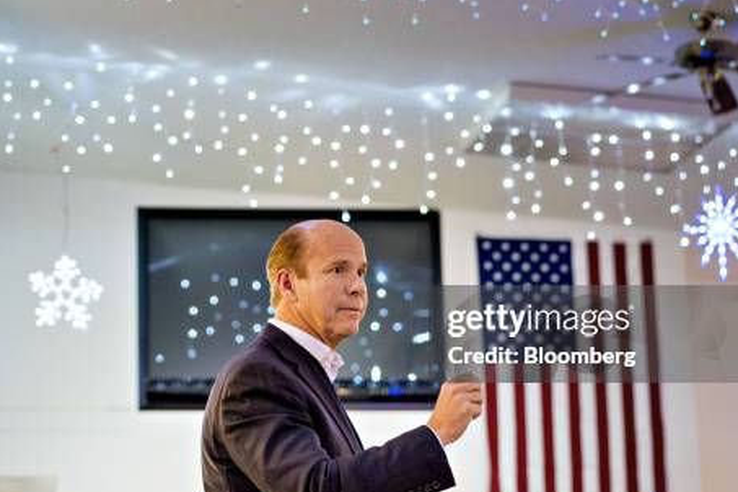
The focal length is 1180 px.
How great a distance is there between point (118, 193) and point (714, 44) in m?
4.06

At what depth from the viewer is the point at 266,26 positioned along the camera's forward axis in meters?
4.63

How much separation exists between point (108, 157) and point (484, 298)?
4.12 metres

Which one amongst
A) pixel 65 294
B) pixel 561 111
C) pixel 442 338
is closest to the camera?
pixel 442 338

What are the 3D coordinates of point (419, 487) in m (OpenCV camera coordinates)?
(0.08, 0.36, 1.78)

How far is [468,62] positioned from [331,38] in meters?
0.62

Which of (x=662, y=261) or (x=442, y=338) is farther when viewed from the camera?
(x=662, y=261)

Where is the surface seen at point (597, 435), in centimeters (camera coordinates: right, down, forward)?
(140, 117, 734)

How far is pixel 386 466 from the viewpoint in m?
1.77

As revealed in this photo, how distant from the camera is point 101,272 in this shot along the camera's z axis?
7223mm

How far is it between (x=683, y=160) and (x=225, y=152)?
238cm

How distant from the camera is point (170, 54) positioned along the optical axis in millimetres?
5039

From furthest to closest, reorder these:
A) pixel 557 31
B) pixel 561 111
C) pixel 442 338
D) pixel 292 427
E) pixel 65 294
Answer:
pixel 65 294, pixel 561 111, pixel 557 31, pixel 442 338, pixel 292 427

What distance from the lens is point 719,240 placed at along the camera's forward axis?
18.2ft

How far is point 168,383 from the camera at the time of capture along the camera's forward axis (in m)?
7.14

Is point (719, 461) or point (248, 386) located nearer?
point (248, 386)

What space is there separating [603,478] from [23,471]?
11.5ft

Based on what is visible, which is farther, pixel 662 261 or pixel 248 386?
pixel 662 261

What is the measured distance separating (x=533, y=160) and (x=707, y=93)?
5.05ft

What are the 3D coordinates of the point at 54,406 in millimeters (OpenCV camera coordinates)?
(-1892, 966, 7087)

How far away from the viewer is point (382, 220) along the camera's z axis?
24.1 ft

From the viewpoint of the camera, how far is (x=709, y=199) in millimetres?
6082

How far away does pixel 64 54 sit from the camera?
5059mm
